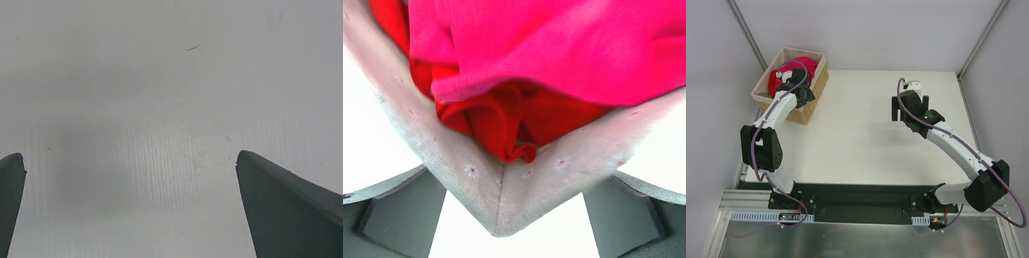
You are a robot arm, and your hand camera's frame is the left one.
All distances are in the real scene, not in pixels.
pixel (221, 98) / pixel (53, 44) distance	6 inches.
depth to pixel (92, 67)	13 inches.
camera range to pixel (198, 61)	14 inches.
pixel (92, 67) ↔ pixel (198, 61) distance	4 inches.
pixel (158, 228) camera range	13 inches.
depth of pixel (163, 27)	14 inches.
